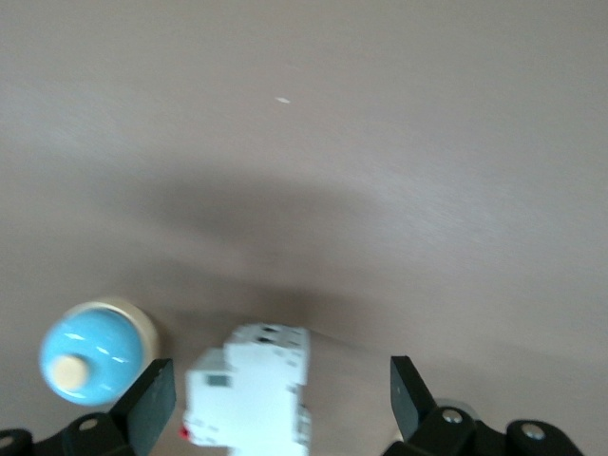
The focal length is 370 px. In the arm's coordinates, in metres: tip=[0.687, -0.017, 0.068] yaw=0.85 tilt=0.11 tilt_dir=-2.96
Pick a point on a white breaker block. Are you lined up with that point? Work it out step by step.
White breaker block: at (243, 385)
Where the gripper would land: (297, 317)
Gap right in the picture ≈ -0.027 m
Gap up in the picture ≈ -0.029 m
Picture right, in the arm's axes = (cos(yaw), sin(yaw)) = (cos(0.85), sin(0.85)) = (0.660, 0.751)
Picture up, in the arm's axes = (-sin(yaw), cos(yaw)) = (-0.751, 0.660)
Move = gap right · picture right + gap up · picture up = -0.027 · (0.660, 0.751) + (-0.029) · (-0.751, 0.660) = (0.004, -0.039) m
Target = tip + move = (0.687, -0.017) + (0.004, -0.039) = (0.691, -0.056) m
Distance to move = √(0.004² + (-0.039)²) = 0.039 m
Lined up (within 0.02 m)? 0.039 ≥ 0.02, so no
